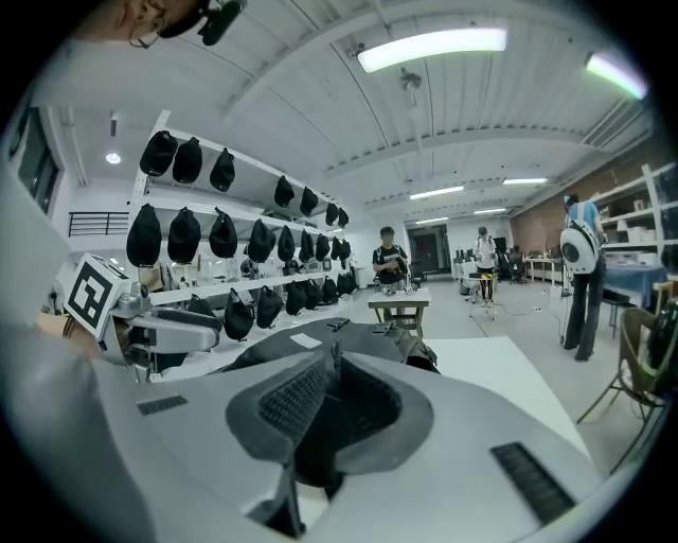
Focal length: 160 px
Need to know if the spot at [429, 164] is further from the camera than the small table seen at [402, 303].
yes

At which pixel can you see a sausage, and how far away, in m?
no sausage visible

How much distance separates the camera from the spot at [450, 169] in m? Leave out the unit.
2.60

